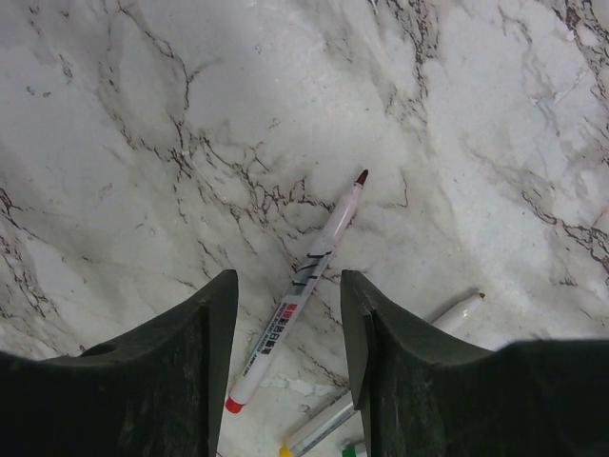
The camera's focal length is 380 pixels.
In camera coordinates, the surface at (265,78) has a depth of 0.161 metres.
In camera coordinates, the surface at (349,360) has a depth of 0.125 metres.
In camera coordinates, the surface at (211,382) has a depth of 0.104 metres.
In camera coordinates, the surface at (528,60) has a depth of 0.152 metres.
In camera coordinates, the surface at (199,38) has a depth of 0.159 metres.
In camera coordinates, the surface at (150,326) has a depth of 0.090 metres.
